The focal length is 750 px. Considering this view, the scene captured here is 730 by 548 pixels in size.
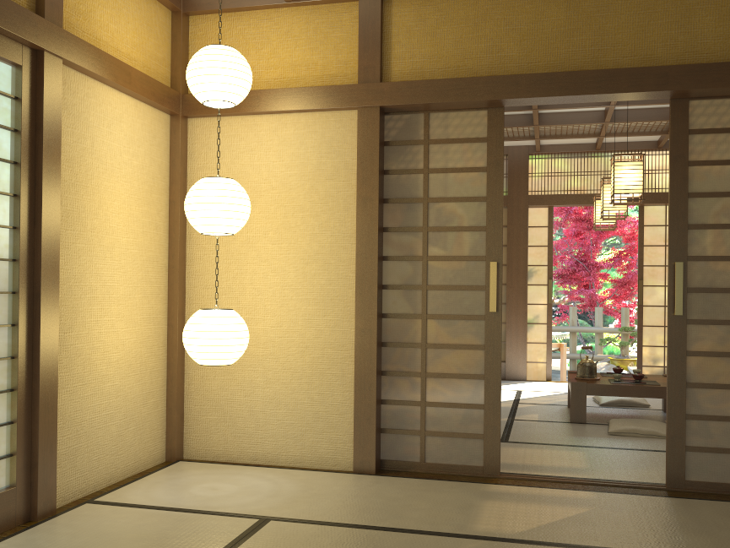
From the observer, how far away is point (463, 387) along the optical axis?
4569 millimetres

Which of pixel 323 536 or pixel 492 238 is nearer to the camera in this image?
pixel 323 536

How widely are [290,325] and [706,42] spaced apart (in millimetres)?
2895

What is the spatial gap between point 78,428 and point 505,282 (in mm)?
6703

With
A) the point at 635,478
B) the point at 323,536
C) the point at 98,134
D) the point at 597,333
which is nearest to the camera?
the point at 323,536

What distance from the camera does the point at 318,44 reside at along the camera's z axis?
15.5 feet

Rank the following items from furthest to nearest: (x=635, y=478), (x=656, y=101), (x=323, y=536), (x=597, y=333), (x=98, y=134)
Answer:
(x=597, y=333)
(x=656, y=101)
(x=635, y=478)
(x=98, y=134)
(x=323, y=536)

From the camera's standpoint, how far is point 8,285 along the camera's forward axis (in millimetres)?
3411

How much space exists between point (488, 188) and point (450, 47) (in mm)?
871

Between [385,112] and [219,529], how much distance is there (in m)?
2.67

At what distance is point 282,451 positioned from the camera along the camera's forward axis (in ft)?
15.4

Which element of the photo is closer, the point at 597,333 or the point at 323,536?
the point at 323,536

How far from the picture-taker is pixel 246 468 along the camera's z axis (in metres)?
4.58

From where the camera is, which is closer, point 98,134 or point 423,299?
point 98,134

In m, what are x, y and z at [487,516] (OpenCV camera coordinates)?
(0.60, 1.19, 3.66)

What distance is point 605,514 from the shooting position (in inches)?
146

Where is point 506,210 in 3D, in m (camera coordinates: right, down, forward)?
(1.83, -0.82, 9.69)

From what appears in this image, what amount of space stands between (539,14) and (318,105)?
4.61 ft

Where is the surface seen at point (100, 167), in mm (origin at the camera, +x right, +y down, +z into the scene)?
(-1446, -580, 4080)

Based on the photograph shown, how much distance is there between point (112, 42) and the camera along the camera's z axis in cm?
420

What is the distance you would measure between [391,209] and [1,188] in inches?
88.5

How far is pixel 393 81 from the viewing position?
4.60 metres

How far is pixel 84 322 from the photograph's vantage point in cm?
394
